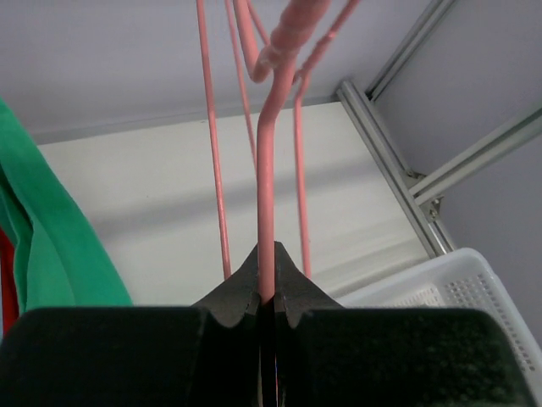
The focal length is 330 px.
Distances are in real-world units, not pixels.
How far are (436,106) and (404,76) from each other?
11.2cm

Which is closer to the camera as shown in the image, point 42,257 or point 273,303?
point 273,303

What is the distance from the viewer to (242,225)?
58.7 centimetres

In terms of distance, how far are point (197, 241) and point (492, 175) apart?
1.793 feet

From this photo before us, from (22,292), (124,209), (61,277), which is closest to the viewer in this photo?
(22,292)

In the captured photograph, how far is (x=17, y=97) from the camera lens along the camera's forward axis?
49.0 cm

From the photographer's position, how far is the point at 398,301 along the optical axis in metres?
0.605

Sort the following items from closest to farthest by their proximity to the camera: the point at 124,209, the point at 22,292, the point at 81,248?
the point at 22,292
the point at 81,248
the point at 124,209

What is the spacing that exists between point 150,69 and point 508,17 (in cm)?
59.8

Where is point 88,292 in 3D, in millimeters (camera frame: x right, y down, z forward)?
(-184, 83, 328)

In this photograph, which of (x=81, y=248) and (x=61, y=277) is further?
(x=81, y=248)

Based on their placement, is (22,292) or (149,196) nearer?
(22,292)

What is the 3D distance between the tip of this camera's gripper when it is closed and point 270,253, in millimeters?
50

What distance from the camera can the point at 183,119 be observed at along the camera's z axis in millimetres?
646

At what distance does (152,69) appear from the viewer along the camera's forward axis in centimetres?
54.1

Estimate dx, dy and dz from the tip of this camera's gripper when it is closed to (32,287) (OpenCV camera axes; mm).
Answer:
(-192, 46, 115)

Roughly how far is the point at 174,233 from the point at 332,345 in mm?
543

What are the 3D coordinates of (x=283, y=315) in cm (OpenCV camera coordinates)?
(0.2, 2.2, 7.0)

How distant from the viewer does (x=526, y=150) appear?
0.550 m

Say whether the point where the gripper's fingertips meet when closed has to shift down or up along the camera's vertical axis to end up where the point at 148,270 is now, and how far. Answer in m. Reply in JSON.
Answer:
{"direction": "down", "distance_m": 0.079}

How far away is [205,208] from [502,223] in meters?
0.550

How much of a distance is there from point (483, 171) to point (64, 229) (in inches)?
26.70

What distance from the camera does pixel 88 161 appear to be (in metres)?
0.557

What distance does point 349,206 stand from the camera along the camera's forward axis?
66.8 cm

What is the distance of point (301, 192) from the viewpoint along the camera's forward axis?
0.641m

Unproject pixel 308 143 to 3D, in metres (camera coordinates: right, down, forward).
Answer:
(0.076, -0.138, 0.705)

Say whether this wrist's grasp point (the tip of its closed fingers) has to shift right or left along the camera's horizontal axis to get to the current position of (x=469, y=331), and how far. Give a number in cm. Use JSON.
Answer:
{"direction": "right", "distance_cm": 2.1}
